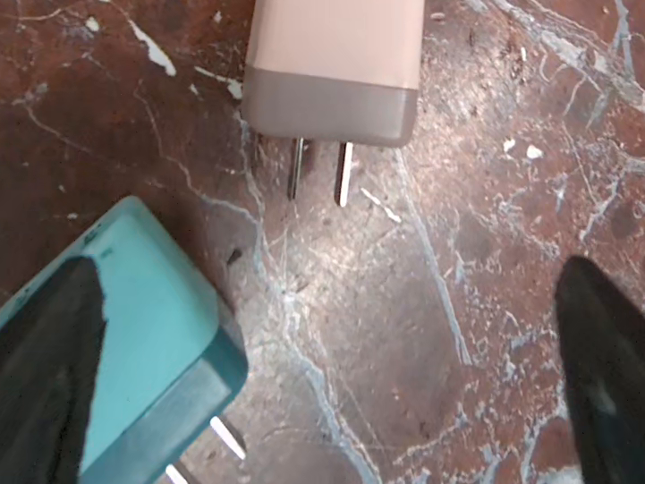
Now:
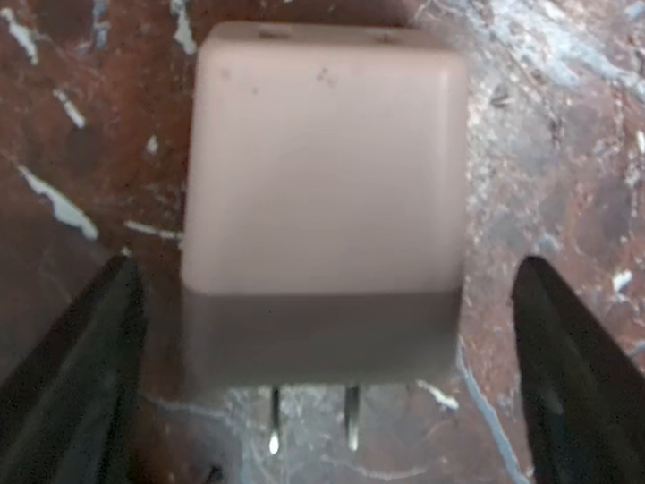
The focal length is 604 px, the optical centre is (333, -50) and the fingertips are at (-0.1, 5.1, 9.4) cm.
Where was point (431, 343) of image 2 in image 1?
[401, 118]
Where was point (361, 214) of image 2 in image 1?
[365, 36]
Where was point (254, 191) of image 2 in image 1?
[304, 13]
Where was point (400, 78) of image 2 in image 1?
out of view
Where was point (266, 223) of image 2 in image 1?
[308, 33]
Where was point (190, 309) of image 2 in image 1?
[257, 83]
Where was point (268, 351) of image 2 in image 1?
[305, 111]
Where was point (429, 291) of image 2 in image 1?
[401, 86]
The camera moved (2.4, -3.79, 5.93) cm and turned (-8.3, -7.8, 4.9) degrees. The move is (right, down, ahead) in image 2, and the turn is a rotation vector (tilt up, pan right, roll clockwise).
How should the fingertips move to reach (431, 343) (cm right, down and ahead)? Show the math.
Same point in image 1: (401, 118)
Lens distortion: small
Corrected for the turn = (401, 118) rotated by (8.3, 7.8, -4.9) degrees = (493, 20)
Disparity in y = 20 - 343 = -323 px
Pixels from centre = 20 - (-50) = 70 px
Depth = (focal length * move down - pixels from centre * move ahead) / disparity = (604 * (-3.79) - 70 * 5.93) / (-323) = (-2289.16 - 415.1) / (-323) = -2704.26 / (-323) = 8.4 cm
Right of the camera ≈ 1.4 cm
Down from the camera ≈ 5.1 cm
From the fingertips = (right, down, depth) - fingertips = (1.4, 5.1, 8.4) - (-0.1, 5.1, 9.4) = (1.5, 0.0, -1.0) cm
Between the fingers? yes
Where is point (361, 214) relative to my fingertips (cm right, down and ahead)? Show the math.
Same point in image 1: (365, 36)
Lens distortion: small
Corrected for the turn = (365, 36) rotated by (8.3, 7.8, -4.9) degrees = (451, -58)
Disparity in y = -58 - 214 = -272 px
Pixels from centre = -58 - (-50) = -8 px
Depth = (focal length * move down - pixels from centre * move ahead) / disparity = (604 * (-3.79) - (-8) * 5.93) / (-272) = (-2289.16 - (-47.44)) / (-272) = -2241.72 / (-272) = 8.2 cm
Right of the camera ≈ 0.4 cm
Down from the camera ≈ 3.4 cm
From the fingertips = (right, down, depth) - fingertips = (0.4, 3.4, 8.2) - (-0.1, 5.1, 9.4) = (0.5, -1.7, -1.2) cm
Between the fingers? no
